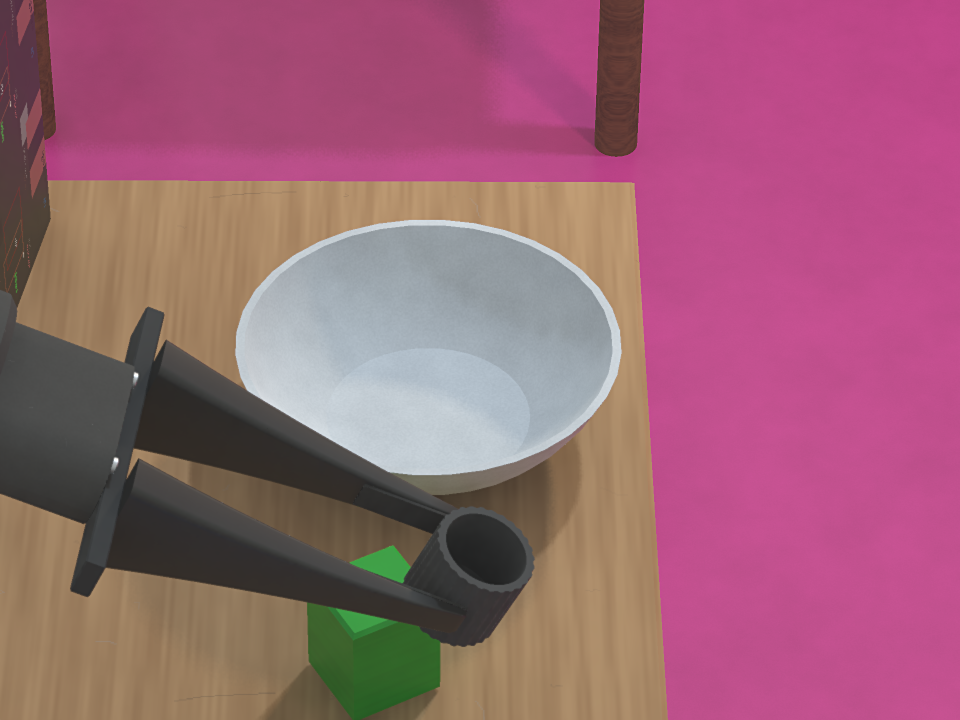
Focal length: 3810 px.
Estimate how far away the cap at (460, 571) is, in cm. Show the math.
Real size ≈ 3.0 cm
Edges: (425, 547), (510, 606)
Size in pixels = √((510 − 425)² + (606 − 547)²) = 103 px
Distance from the camera = focal length × real size / size in pixels = 3810 × 3.0 / 103 = 111.0 cm
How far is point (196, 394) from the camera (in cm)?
110.4
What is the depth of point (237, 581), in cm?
109.3
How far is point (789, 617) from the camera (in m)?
2.164
